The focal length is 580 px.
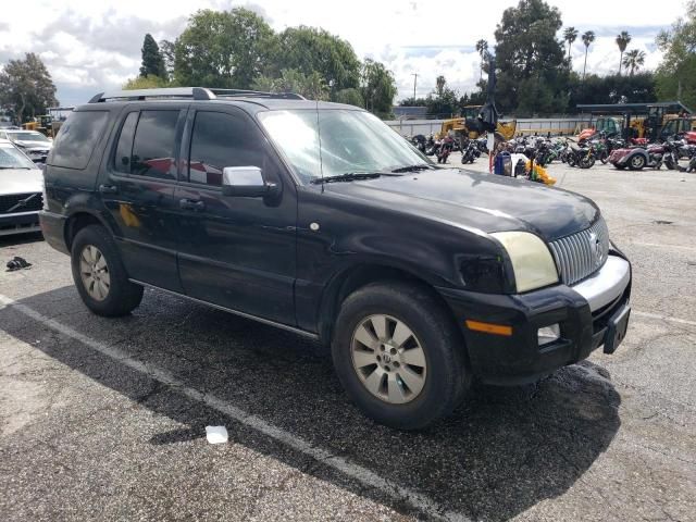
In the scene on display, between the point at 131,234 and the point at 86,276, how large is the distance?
0.94 metres

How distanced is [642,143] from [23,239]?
25.6 m

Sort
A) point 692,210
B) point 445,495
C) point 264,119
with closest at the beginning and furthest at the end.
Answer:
1. point 445,495
2. point 264,119
3. point 692,210

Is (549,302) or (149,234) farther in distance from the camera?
(149,234)

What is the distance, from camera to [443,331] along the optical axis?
2957mm

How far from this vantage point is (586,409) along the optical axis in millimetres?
3527

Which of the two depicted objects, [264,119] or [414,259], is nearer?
[414,259]

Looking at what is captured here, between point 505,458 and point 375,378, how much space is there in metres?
0.79

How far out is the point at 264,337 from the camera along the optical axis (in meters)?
4.74

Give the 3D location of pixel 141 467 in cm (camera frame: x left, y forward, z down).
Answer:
(105, 295, 105)

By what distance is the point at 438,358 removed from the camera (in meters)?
2.95

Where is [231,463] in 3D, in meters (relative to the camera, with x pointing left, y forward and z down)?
(0.60, 2.98, 1.04)

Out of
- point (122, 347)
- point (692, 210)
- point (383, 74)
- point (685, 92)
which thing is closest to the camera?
point (122, 347)

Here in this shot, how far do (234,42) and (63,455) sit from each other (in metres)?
80.3

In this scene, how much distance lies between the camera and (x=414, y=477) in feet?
9.36

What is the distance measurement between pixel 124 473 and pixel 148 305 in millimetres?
2872

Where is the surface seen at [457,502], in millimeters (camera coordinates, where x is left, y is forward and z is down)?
(-503, 2668, 1114)

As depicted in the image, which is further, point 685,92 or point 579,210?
point 685,92

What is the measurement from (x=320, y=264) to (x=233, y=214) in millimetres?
767

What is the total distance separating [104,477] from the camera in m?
2.87

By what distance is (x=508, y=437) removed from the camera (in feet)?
10.5

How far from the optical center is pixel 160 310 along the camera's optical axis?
17.8 ft

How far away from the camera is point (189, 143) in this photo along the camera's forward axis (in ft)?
13.6
